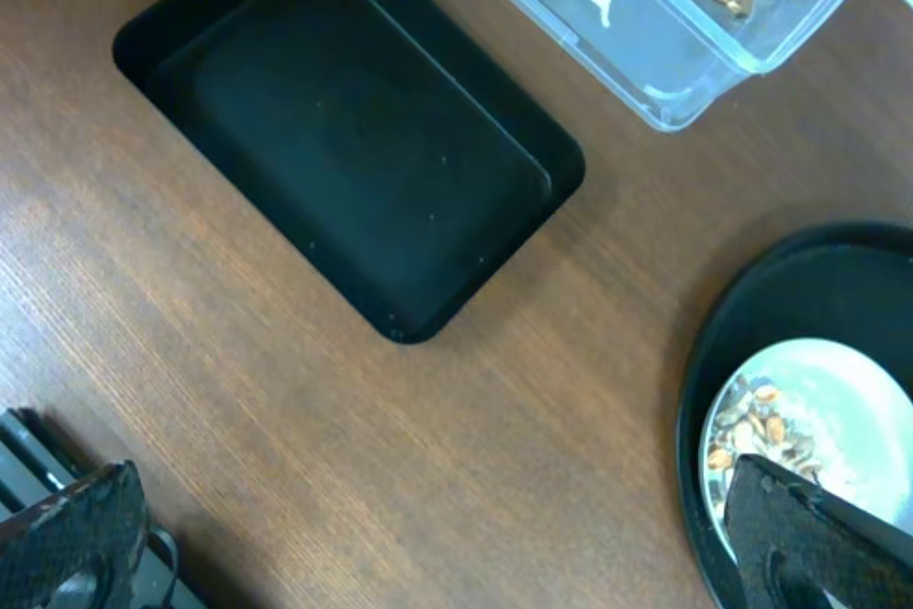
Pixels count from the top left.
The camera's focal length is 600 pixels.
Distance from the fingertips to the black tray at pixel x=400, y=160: 0.35 m.
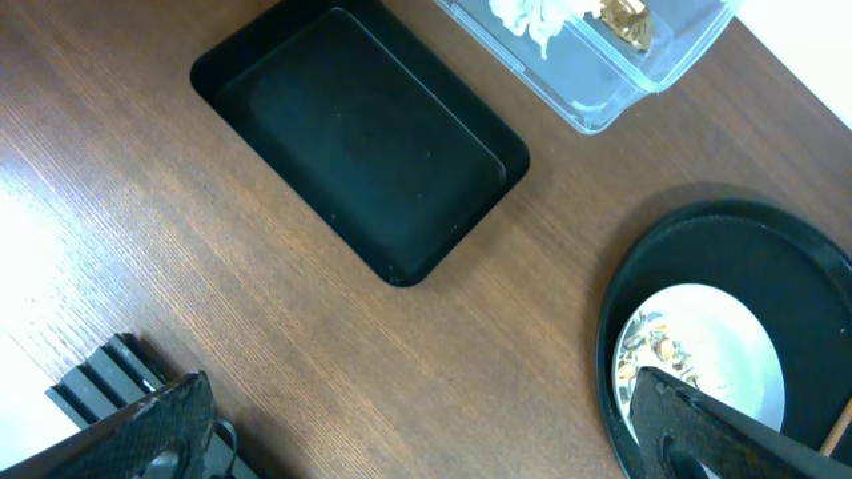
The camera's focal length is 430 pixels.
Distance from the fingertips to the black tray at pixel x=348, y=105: 0.38 m.
